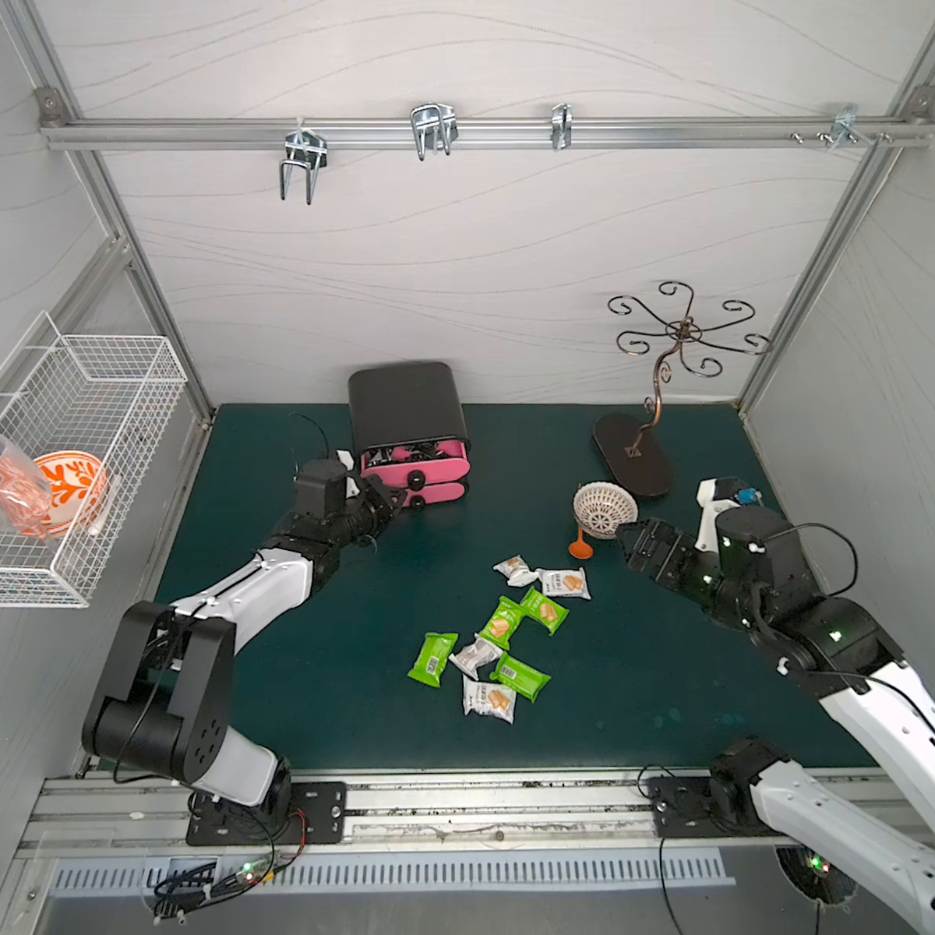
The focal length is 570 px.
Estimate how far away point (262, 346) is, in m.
1.163
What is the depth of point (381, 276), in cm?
104.6
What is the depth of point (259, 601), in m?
0.551
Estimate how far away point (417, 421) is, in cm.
101.3
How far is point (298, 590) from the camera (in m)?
0.639
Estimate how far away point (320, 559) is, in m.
0.678
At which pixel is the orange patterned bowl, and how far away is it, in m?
(78, 481), 0.688 m
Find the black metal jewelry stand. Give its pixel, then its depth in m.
(644, 472), 1.110 m
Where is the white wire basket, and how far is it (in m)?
(65, 435), 0.763 m
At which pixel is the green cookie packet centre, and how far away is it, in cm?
(500, 628), 90.7 cm
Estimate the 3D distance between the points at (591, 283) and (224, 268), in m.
0.669
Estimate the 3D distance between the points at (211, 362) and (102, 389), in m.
0.368
